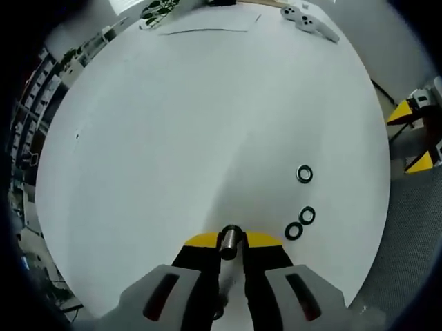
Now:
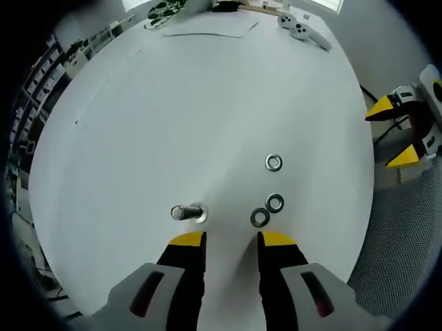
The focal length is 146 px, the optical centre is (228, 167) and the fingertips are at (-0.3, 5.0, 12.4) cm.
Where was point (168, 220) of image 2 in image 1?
[178, 224]
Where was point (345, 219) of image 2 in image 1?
[359, 218]
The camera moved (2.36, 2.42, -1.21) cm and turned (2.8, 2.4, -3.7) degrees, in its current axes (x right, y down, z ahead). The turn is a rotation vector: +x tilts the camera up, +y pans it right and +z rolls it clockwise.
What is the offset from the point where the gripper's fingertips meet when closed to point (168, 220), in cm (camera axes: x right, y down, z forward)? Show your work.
In image 1: (178, 224)
Lens distortion: too large to triangulate
Depth ≈ 13.5 cm
Right of the camera ≈ -6.3 cm
Down from the camera ≈ 5.4 cm
Offset = (right, down, depth) - fingertips = (-6.3, 5.4, 13.5) - (-0.3, 5.0, 12.4) = (-6.0, 0.4, 1.1) cm
Is that point where the fingertips would close? no
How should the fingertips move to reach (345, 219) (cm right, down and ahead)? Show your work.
In image 1: (359, 218)
Lens distortion: too large to triangulate
Depth ≈ 13.1 cm
Right of the camera ≈ 14.8 cm
Down from the camera ≈ 6.5 cm
Offset = (right, down, depth) - fingertips = (14.8, 6.5, 13.1) - (-0.3, 5.0, 12.4) = (15.1, 1.5, 0.7) cm
Is that point where the fingertips would close? no
